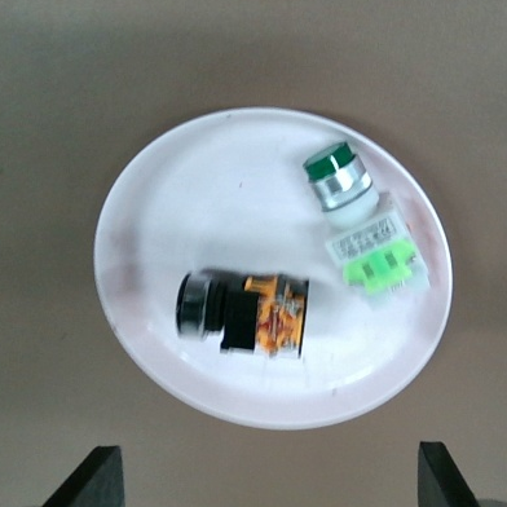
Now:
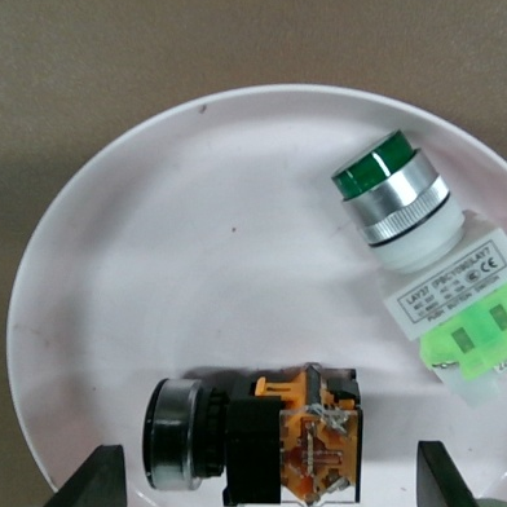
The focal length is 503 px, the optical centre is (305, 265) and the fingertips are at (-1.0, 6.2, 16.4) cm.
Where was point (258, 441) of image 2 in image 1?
[243, 316]
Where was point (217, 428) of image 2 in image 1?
[220, 306]
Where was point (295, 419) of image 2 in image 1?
[267, 306]
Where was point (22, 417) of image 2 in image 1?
[100, 285]
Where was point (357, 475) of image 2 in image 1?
[300, 341]
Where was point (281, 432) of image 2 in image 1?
[257, 312]
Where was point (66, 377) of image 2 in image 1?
[126, 264]
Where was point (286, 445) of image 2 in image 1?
[260, 320]
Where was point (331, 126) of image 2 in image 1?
[307, 130]
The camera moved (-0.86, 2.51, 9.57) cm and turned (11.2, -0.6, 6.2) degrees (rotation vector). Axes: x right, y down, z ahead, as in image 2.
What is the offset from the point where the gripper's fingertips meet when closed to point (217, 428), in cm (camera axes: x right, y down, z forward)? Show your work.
Same point in image 1: (220, 306)
Lens distortion: small
Corrected for the turn = (220, 306) rotated by (-11.2, 0.6, -6.2) degrees = (233, 417)
Parallax in x = 233 - 217 = 16 px
Pixels from centre = 233 - 305 = -72 px
Depth = (focal length · move right - pixels from centre · move ahead) / parallax = (503 · (-0.86) - (-72) · 9.57) / 16 = (-432.58 - (-689.04)) / 16 = 256.46 / 16 = 16.0 cm
Right of the camera = (x - centre x) · depth / focal length = (217 - 305) · 16.0 / 503 = -2.8 cm
Down from the camera = (y - centre y) · depth / focal length = (428 - 265) · 16.0 / 503 = 5.2 cm
Offset = (right, down, depth) - fingertips = (-2.8, 5.2, 16.0) - (-1.0, 6.2, 16.4) = (-1.8, -1.0, -0.4) cm
Between the fingers? maybe
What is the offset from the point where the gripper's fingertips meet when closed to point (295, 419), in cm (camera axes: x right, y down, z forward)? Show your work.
Same point in image 1: (267, 306)
Lens distortion: small
Corrected for the turn = (267, 306) rotated by (-11.2, 0.6, -6.2) degrees = (281, 411)
Parallax in x = 281 - 295 = -14 px
Pixels from centre = 281 - 305 = -24 px
Depth = (focal length · move right - pixels from centre · move ahead) / parallax = (503 · (-0.86) - (-24) · 9.57) / (-14) = (-432.58 - (-229.68)) / (-14) = -202.9 / (-14) = 14.5 cm
Right of the camera = (x - centre x) · depth / focal length = (295 - 305) · 14.5 / 503 = -0.3 cm
Down from the camera = (y - centre y) · depth / focal length = (419 - 265) · 14.5 / 503 = 4.4 cm
Offset = (right, down, depth) - fingertips = (-0.3, 4.4, 14.5) - (-1.0, 6.2, 16.4) = (0.7, -1.8, -1.9) cm
Between the fingers? no
